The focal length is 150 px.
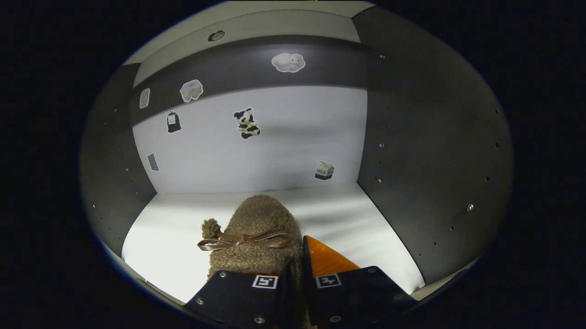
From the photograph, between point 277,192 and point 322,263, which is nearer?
point 322,263

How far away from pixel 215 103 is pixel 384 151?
28.4 centimetres

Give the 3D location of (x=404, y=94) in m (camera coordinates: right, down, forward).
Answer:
(0.134, -0.101, 0.115)

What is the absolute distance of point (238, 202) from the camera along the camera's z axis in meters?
0.260

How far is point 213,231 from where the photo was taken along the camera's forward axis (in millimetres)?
103

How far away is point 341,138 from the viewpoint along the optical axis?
0.820ft

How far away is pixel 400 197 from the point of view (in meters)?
0.156

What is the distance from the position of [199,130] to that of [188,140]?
3.6 centimetres

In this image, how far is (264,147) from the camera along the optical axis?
24.8 cm

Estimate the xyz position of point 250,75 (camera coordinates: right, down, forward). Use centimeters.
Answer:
(-6.8, -16.4, 17.7)

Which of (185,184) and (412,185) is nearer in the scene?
(412,185)

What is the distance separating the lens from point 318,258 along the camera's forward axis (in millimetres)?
90

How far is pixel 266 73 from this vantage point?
0.178 m

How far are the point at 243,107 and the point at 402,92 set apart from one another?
9.13 inches

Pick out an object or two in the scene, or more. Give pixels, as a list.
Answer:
- cabinet shelf (174, 241)

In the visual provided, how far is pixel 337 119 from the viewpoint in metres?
0.231

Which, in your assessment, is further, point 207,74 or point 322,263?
point 207,74

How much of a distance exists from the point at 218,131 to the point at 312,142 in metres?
0.168
